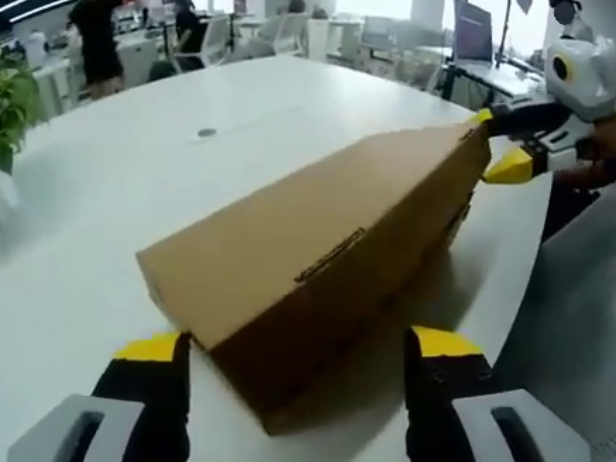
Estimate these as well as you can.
Depth order question: does the surface at <147, 48> come after the surface at <93, 311> going away from the camera? Write 1 for yes and 0 for no.

1

If you stretched a string from the surface at <141, 141> straight to the surface at <200, 372>, how long would it be?

19.5 inches

Camera distance of the surface at <340, 104>?

27.5 inches

Checking: how far is the surface at <433, 27> from my camera right now?

143.8 inches

I want to know how far the surface at <200, 372> is from the camera.

8.9 inches

